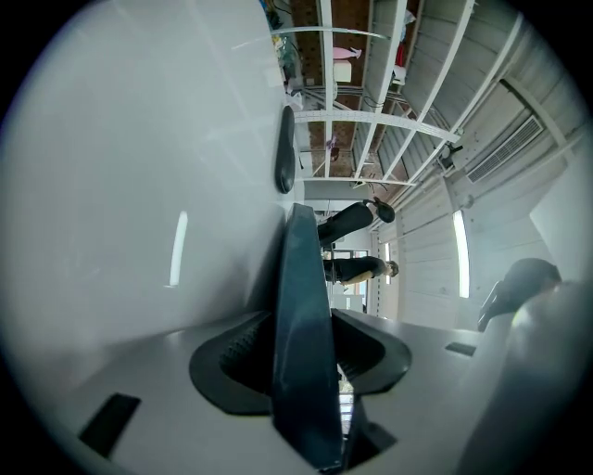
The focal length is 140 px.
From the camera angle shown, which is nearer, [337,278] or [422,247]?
[337,278]

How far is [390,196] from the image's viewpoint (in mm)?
3160

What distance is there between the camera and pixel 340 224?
3.639ft

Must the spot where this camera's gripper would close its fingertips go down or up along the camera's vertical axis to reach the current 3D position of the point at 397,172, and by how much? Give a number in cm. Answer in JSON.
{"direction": "up", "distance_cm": 125.4}

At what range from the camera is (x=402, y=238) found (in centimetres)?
321.1

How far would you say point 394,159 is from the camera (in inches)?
53.66

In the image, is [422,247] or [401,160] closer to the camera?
[401,160]

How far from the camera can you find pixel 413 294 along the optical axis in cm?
256.3

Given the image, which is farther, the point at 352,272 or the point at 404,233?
the point at 404,233

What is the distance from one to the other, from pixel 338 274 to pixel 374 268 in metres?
0.448

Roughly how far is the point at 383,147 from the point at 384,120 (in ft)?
3.029

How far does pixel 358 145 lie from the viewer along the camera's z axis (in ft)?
5.200

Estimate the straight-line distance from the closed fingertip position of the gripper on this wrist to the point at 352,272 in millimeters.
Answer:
1672

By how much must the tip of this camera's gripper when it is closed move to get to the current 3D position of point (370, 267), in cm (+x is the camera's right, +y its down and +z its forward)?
(86.2, 30.0, 146.6)

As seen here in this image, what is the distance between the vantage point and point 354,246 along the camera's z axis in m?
4.998

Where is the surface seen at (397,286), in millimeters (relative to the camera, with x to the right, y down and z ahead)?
(2573, 1234, 3079)

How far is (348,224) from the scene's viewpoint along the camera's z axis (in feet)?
3.502

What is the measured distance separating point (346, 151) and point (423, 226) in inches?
89.48

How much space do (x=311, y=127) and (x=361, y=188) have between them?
1486 millimetres

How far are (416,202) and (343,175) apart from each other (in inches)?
73.85

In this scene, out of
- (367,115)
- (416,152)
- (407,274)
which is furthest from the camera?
(407,274)

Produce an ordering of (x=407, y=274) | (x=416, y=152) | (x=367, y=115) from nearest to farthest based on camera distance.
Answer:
(x=367, y=115), (x=416, y=152), (x=407, y=274)

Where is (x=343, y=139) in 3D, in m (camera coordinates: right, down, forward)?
(0.673, -1.494, 1.799)

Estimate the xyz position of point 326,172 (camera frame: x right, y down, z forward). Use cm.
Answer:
(37.4, -88.8, 174.3)

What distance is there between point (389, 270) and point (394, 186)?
2239 mm

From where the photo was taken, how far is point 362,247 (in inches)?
194.04
